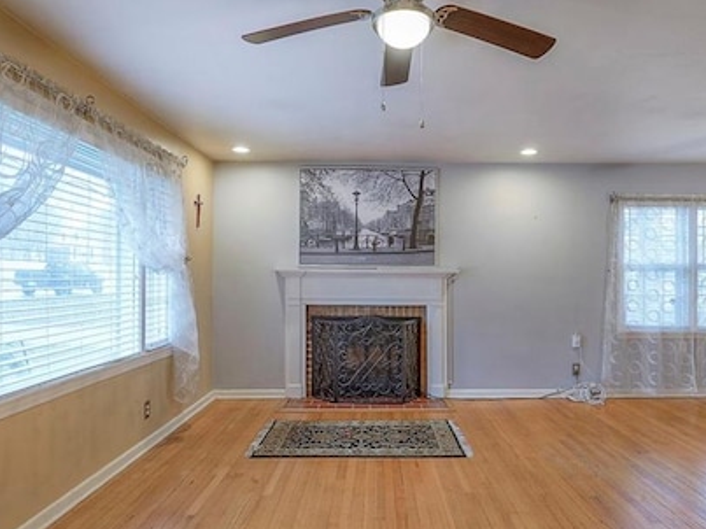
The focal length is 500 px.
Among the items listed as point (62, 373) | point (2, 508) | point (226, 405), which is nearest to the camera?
point (2, 508)

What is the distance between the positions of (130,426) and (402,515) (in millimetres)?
1913

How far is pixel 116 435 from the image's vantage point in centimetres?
312

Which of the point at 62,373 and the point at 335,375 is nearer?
the point at 62,373

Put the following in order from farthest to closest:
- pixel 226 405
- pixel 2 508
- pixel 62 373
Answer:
pixel 226 405
pixel 62 373
pixel 2 508

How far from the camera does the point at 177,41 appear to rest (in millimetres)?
2509

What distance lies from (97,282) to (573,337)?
13.5 ft

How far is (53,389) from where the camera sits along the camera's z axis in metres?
2.56

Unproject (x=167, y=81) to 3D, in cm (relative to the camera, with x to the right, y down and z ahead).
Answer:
(-103, -102, 301)

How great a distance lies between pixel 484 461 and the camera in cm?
310

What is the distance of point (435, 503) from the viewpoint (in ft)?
8.25

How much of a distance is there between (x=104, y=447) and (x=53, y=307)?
0.94 meters

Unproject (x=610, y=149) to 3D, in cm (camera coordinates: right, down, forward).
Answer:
(227, -100, 430)

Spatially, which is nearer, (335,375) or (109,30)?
(109,30)

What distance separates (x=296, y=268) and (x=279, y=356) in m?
0.88

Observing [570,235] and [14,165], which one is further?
[570,235]

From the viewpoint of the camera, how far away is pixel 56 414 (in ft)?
8.46

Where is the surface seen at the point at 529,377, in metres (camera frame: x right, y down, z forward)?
(1.78, 1.13, 4.80)

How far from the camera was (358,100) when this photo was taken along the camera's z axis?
127 inches

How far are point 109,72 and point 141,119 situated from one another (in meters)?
0.60

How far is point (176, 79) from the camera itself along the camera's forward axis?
2979mm

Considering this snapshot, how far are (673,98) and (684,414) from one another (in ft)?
8.87

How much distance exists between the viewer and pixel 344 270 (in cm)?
484
